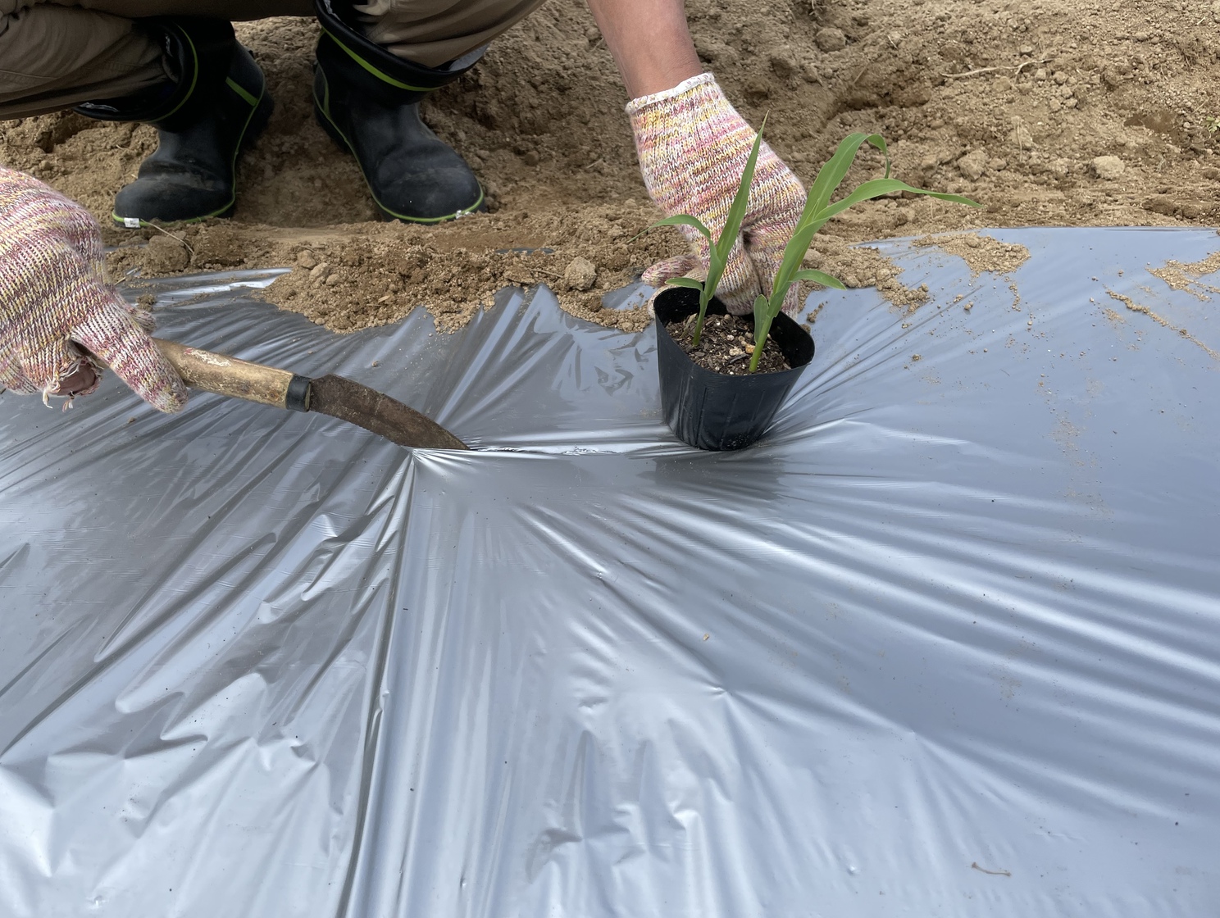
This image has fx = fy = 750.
The black plastic nursery pot at (721,393) is at a depth of 41 cm.
Along the camera's viewing axis, the multicolored knit glove at (710,180) is 46 cm out.
The range from the camera to the black rubber boot at (190,123) is 72 cm.
From the viewpoint of this photo, the metal blade of sickle at (379,413) is 45 cm away.
